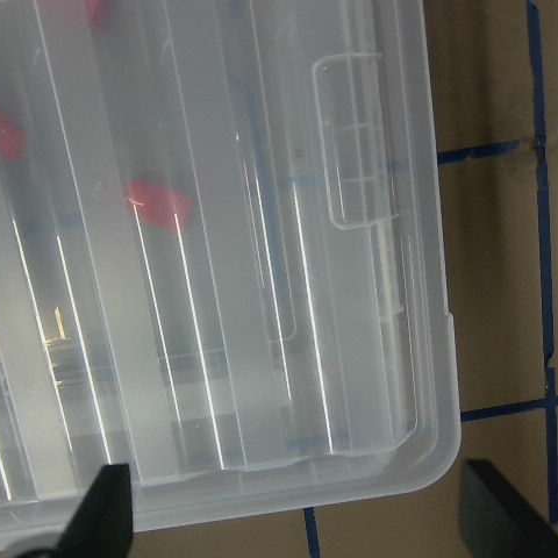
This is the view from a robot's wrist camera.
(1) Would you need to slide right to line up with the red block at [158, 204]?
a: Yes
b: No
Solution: b
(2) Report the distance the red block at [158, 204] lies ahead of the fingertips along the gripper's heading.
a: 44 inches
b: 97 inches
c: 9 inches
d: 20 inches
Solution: c
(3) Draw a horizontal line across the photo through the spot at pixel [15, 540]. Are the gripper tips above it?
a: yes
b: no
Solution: a
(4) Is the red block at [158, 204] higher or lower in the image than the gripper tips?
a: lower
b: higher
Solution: b
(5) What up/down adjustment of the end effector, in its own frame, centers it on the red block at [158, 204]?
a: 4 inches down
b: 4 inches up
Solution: b
